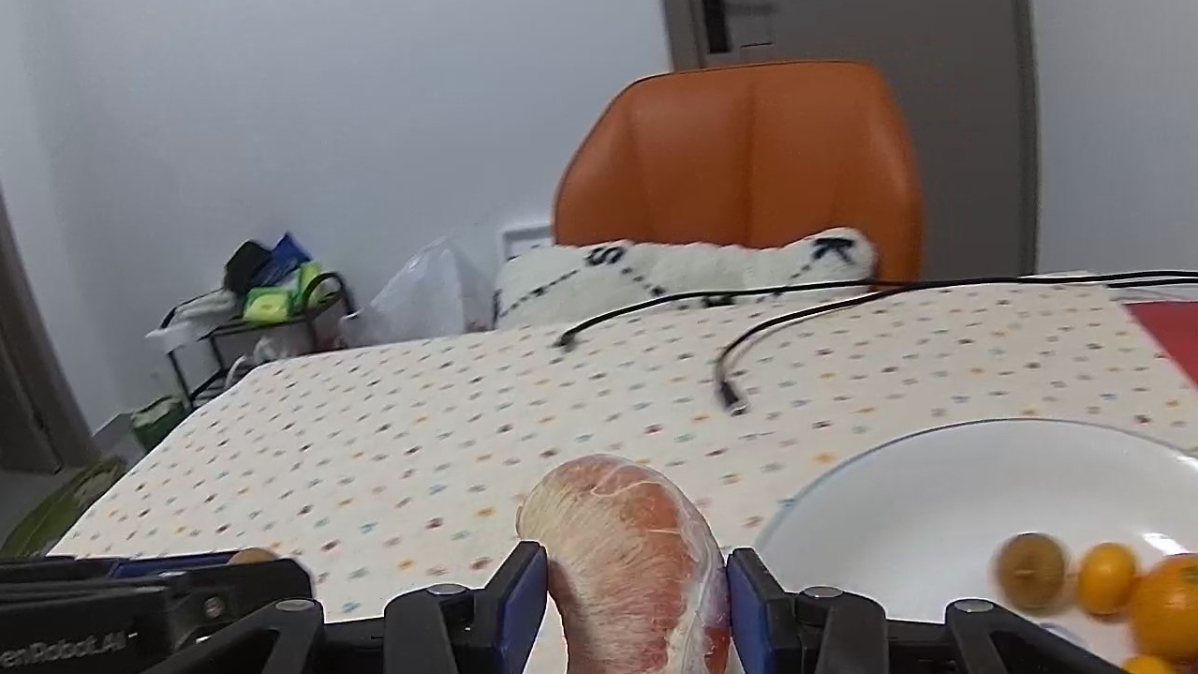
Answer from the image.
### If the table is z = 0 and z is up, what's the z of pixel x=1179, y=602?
3.4 cm

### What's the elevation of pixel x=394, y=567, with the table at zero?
0.0 cm

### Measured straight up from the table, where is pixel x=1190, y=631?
2.9 cm

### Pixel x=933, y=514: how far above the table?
2.0 cm

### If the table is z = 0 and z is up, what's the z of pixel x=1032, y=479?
2.5 cm

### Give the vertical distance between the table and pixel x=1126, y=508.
2.1 cm

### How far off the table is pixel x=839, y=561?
2.2 cm

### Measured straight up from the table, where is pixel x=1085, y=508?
1.9 cm

